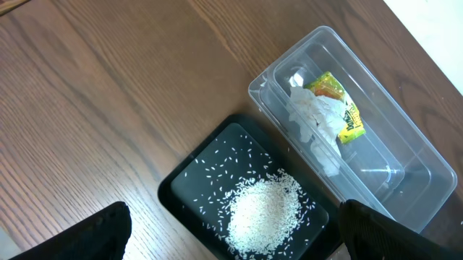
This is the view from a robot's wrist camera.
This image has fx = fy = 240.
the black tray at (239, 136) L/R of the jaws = right
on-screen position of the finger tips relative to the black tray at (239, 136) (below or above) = below
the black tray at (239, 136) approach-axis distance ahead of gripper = 0.294 metres
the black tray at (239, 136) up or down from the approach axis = down
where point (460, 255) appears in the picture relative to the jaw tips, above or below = below
